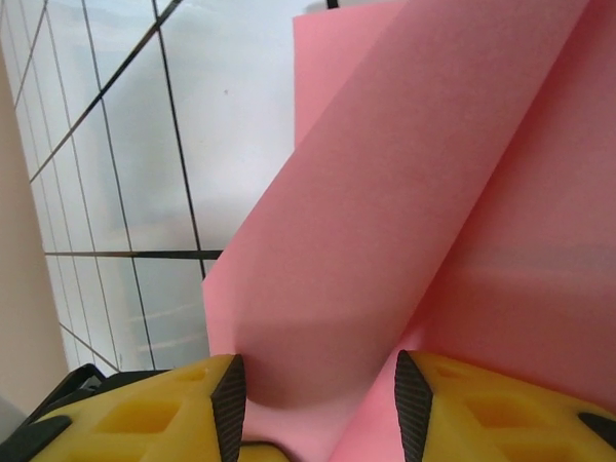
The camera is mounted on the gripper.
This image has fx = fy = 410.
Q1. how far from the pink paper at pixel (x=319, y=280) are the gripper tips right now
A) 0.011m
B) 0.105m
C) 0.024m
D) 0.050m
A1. C

